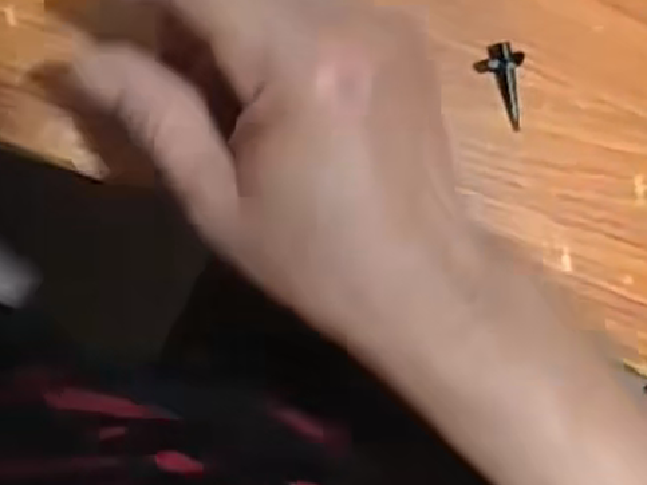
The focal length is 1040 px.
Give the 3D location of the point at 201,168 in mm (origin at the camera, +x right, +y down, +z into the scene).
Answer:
(-33, -20, 279)

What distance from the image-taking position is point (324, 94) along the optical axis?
0.833ft

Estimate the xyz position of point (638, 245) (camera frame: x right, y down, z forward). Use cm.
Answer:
(11.3, 0.1, 38.5)

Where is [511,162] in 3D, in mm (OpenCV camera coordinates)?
(66, -29, 373)

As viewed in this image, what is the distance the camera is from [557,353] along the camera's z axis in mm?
299

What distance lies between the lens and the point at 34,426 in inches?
15.89

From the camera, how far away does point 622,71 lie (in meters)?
0.386

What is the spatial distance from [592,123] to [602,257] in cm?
4.8

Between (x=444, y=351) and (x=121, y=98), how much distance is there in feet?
0.370

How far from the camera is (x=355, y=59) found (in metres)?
0.258

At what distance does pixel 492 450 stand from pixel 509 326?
0.035 m

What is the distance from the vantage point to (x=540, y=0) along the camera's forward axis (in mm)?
377

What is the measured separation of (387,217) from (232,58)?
2.26 inches

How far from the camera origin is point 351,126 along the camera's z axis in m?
0.258

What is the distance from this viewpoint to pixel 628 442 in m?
0.308

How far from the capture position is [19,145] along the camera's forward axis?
1.107ft
